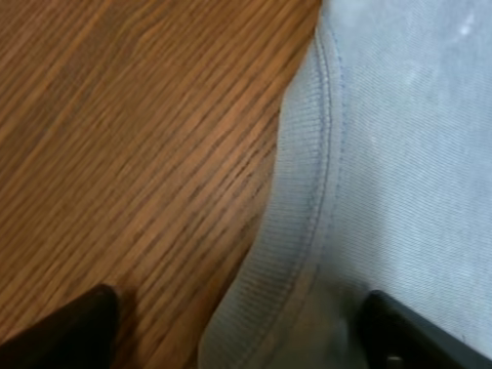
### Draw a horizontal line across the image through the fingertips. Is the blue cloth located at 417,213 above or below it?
above

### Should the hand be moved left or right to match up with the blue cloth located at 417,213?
right

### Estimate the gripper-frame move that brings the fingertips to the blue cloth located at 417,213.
0.053 m right / 0.021 m up / 0.014 m forward

